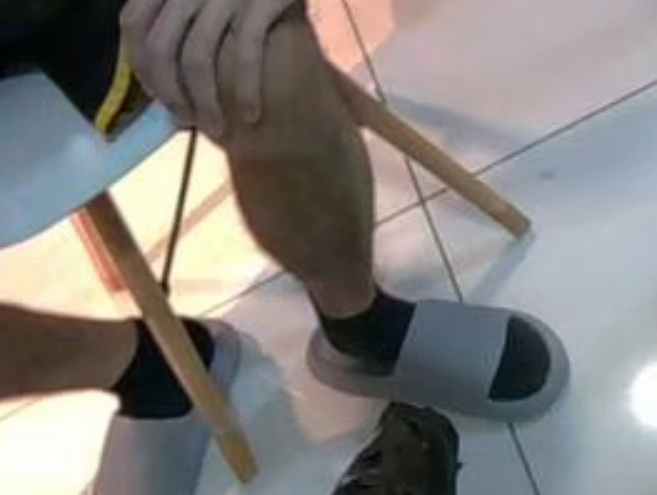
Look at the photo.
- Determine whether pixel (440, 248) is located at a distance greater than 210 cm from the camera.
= no
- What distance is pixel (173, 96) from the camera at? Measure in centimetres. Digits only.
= 57.9
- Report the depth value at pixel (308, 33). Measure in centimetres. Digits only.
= 58.8
